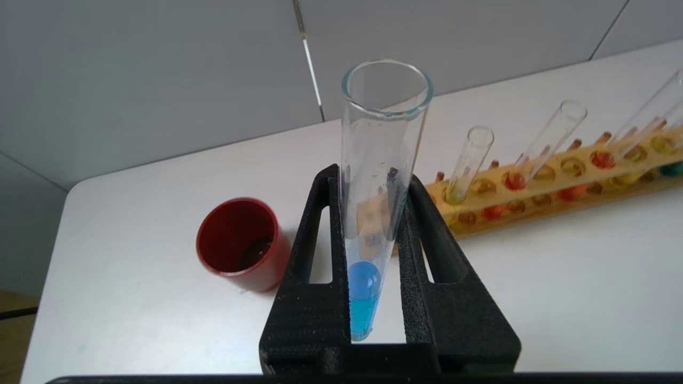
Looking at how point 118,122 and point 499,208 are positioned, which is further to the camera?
point 118,122

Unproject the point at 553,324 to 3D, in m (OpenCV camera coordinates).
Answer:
(0.216, 0.136, 0.342)

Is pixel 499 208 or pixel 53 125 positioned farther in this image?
pixel 53 125

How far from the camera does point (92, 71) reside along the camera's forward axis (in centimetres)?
36.6

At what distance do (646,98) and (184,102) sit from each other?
0.612 meters

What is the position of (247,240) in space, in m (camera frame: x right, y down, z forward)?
(-0.107, 0.060, 0.406)

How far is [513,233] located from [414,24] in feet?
0.876

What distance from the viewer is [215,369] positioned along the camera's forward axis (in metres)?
0.359

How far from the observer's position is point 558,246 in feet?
1.250

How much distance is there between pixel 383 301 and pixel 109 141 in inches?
16.19

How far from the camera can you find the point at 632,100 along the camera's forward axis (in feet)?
1.527

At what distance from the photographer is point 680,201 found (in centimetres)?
39.0

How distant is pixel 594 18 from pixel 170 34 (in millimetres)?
517

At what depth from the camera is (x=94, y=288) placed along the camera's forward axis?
1.386 feet

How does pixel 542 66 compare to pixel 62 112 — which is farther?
pixel 542 66

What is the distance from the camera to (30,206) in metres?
0.548

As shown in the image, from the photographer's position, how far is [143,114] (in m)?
0.431

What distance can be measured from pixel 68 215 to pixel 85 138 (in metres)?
0.122

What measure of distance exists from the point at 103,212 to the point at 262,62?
0.311 metres

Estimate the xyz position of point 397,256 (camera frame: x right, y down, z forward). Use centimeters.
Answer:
(6.8, 7.7, 39.6)

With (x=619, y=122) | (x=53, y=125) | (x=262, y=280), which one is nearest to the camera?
(x=262, y=280)

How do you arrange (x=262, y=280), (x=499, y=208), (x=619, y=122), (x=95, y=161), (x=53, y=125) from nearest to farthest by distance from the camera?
1. (x=262, y=280)
2. (x=499, y=208)
3. (x=53, y=125)
4. (x=619, y=122)
5. (x=95, y=161)

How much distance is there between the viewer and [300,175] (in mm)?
468
